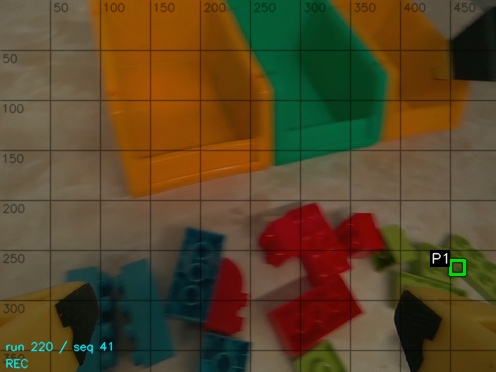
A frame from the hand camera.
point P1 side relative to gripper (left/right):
Right.
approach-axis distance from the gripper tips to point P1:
150 millimetres.
